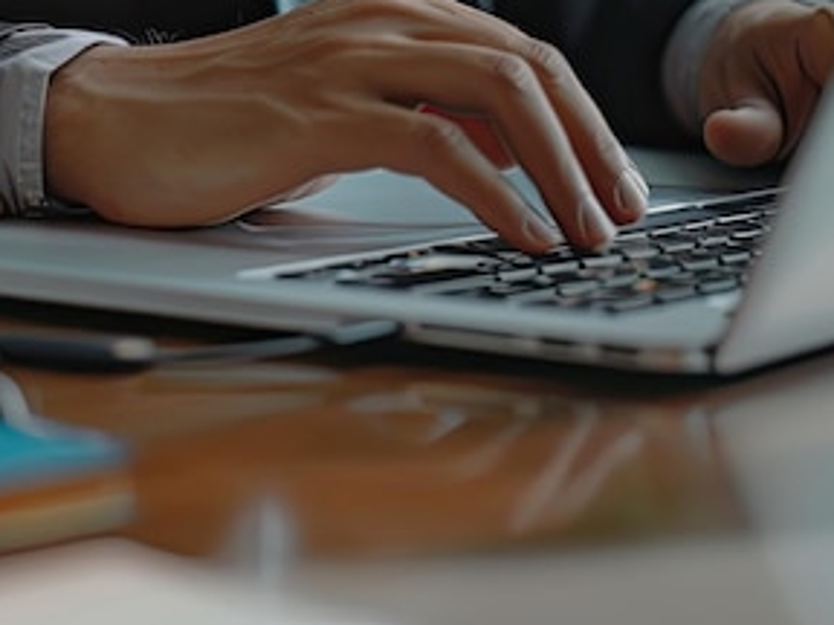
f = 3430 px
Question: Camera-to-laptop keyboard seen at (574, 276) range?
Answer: ~38.4in

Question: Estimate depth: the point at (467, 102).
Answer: ~41.9in

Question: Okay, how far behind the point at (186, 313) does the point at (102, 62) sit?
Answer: ~7.3in

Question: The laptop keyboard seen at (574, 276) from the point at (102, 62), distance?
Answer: ~8.9in

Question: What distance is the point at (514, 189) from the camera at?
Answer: ~40.4in

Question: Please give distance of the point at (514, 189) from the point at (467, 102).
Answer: ~1.8in

